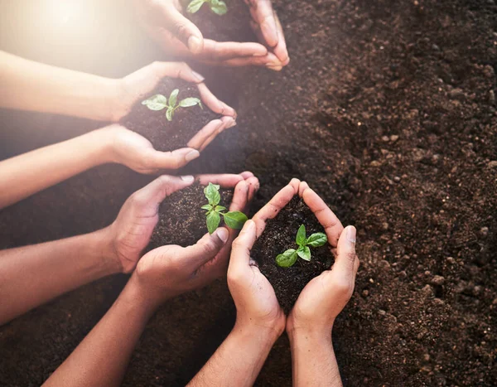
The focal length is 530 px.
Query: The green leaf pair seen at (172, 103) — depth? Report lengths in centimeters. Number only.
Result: 55.8
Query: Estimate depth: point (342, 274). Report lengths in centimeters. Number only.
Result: 53.2
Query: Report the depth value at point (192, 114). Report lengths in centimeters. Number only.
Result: 58.1
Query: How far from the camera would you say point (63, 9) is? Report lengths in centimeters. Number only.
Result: 62.1
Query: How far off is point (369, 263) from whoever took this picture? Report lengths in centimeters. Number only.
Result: 61.3
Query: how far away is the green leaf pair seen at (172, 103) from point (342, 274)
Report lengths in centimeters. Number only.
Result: 25.0
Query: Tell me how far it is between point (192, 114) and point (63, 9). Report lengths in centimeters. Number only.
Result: 20.7
